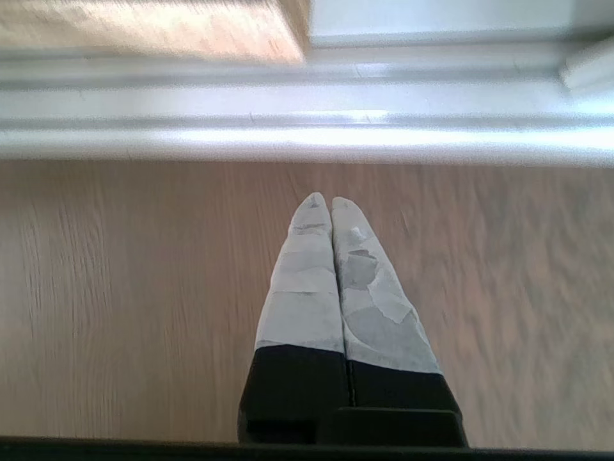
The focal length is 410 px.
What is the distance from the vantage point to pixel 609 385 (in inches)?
18.41

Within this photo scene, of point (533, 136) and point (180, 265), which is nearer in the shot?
point (533, 136)

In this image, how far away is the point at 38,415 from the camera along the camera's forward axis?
0.592 meters

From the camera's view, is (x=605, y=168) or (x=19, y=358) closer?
(x=605, y=168)

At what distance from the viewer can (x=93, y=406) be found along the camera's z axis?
1.884ft

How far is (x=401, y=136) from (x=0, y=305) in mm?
590

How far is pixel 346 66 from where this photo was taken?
0.373m

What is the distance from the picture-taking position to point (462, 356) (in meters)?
0.486

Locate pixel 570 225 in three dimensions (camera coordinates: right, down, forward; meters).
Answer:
(0.279, -0.005, 0.443)

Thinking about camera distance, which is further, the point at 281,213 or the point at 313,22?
the point at 281,213

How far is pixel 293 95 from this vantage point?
15.20 inches

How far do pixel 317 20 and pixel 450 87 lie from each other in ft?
0.433

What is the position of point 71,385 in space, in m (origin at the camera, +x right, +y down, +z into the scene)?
(-0.340, 0.223, 0.573)

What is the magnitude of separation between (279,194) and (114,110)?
0.650 feet

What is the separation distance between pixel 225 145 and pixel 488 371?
39.3cm

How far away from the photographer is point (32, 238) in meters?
0.537

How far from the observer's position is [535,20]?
34.0 centimetres

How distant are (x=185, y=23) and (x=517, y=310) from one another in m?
0.439

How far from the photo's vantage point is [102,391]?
56.8 centimetres

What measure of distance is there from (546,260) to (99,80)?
51.0 cm

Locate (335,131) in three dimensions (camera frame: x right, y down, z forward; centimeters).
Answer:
(2.7, -9.4, 39.1)
